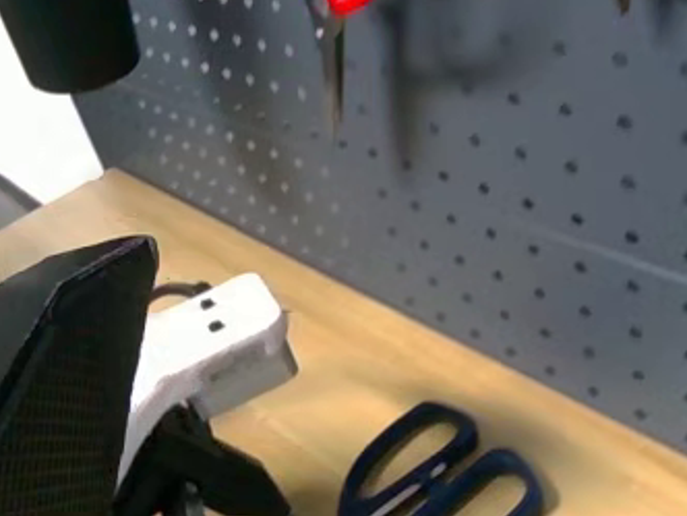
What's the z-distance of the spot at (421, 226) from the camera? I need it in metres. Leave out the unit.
0.424
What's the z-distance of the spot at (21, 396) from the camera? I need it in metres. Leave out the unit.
0.067
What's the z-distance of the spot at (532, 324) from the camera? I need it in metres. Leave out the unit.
0.397
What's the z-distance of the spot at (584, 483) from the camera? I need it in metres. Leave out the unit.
0.361
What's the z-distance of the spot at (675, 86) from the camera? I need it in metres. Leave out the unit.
0.261
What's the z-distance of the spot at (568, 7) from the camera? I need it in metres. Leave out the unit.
0.272
